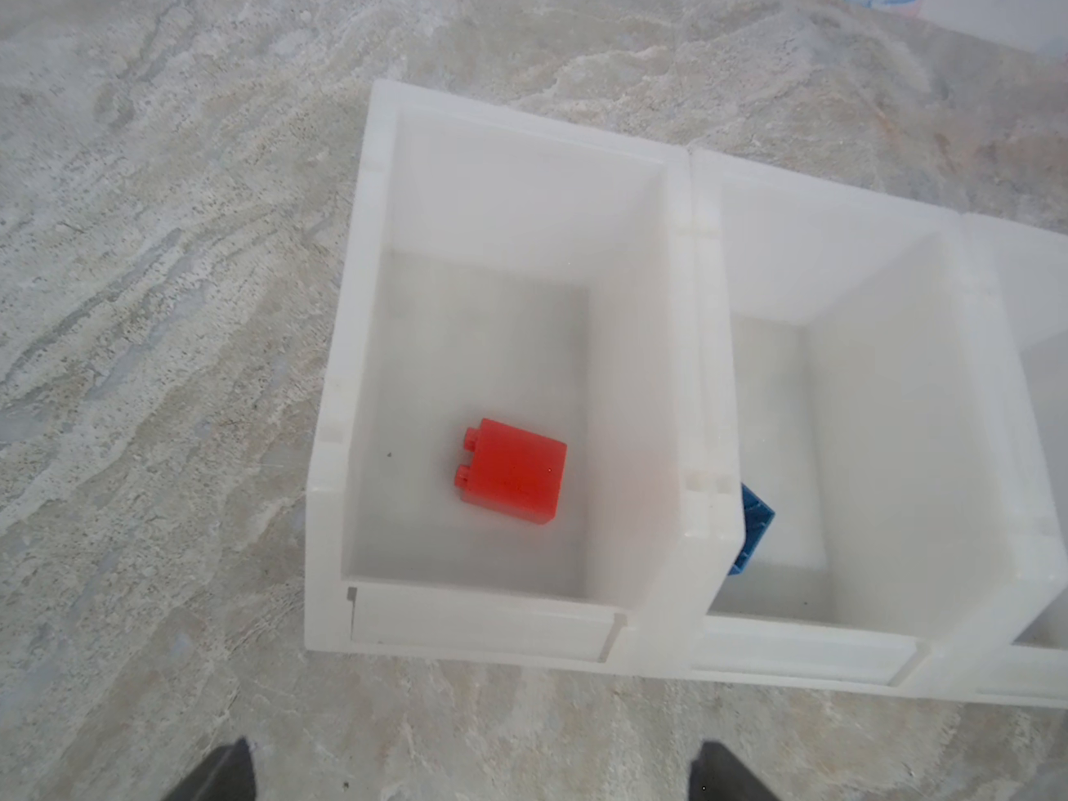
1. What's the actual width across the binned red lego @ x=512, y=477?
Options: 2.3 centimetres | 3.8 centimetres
3.8 centimetres
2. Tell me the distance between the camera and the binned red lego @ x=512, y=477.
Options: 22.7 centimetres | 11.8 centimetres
22.7 centimetres
